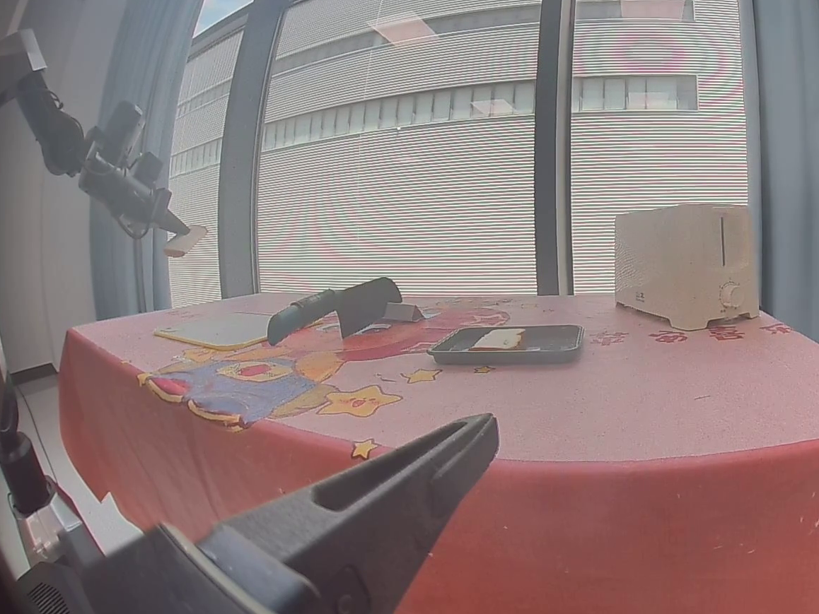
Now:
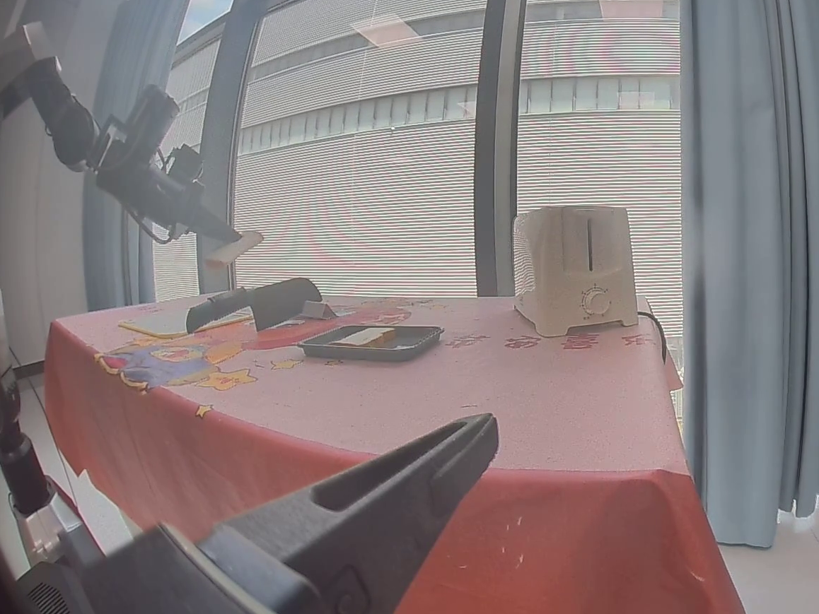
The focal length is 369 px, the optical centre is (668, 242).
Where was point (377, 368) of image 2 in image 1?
[540, 372]
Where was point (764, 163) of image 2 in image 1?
out of view
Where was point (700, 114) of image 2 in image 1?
[765, 117]
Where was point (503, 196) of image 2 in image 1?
[561, 194]
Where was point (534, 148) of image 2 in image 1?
[590, 147]
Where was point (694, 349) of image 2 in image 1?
hidden
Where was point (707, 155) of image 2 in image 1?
[773, 156]
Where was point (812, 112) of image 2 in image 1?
out of view
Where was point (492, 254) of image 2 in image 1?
[552, 253]
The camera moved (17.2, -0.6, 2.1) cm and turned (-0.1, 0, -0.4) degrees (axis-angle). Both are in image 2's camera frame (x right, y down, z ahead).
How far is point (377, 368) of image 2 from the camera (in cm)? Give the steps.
Match in image 1: (540, 372)
Lens distortion: too large to triangulate
Depth by eye ≈ 29.5 cm
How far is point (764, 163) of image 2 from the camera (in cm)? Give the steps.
Match in image 1: out of view, so can't triangulate
Depth by eye ≈ 84.0 cm
